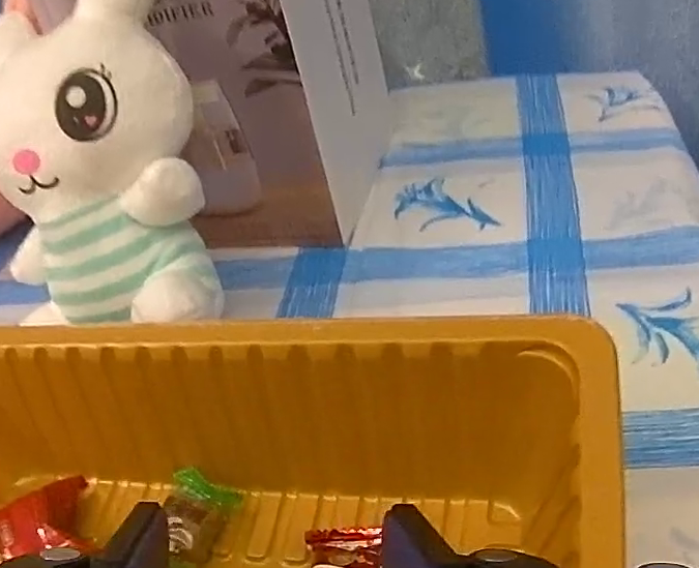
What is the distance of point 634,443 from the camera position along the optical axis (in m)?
0.28

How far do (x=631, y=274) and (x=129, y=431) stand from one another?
0.23 meters

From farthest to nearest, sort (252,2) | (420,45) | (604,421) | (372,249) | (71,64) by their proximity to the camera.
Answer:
(420,45) → (372,249) → (252,2) → (71,64) → (604,421)

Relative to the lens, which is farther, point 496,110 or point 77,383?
point 496,110

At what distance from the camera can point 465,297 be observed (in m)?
0.36

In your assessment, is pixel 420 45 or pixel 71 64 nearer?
pixel 71 64

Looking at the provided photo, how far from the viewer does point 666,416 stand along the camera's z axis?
284 millimetres

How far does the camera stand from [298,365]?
10.05 inches

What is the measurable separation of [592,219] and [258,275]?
176mm

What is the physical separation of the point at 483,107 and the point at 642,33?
0.14 m

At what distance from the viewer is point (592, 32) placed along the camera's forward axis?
0.52 meters

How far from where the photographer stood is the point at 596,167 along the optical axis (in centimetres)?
42.7

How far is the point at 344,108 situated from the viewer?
1.340 feet

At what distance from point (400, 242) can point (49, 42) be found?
0.20 m

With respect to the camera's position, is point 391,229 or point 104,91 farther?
point 391,229

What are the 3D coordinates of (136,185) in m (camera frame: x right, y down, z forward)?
(-0.089, -0.042, 0.317)

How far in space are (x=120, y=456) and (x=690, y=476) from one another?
0.22m

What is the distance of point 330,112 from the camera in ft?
1.27

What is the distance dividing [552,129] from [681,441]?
0.25 metres

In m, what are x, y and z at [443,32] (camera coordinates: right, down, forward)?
(0.070, -0.181, 0.539)

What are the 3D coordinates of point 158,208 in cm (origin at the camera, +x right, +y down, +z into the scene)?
(-7.9, -3.2, 31.8)

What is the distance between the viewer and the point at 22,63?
317mm

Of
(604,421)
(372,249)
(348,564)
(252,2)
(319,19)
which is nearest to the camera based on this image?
(604,421)
